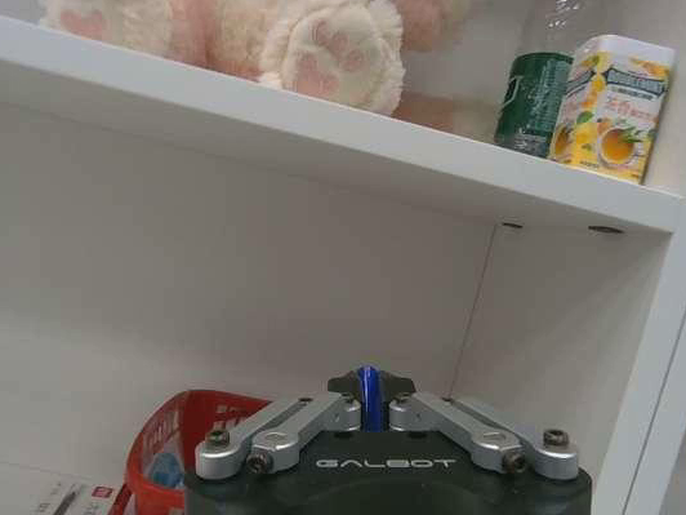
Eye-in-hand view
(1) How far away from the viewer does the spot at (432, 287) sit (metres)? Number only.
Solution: 0.483
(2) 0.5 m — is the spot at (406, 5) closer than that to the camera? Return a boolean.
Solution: true
